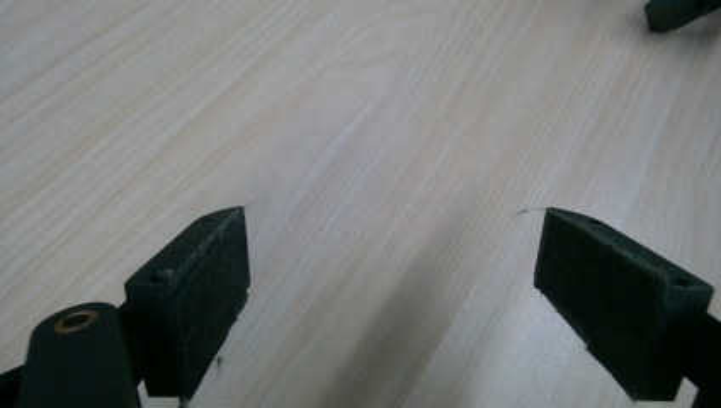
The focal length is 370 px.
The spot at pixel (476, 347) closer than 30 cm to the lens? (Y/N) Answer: Y
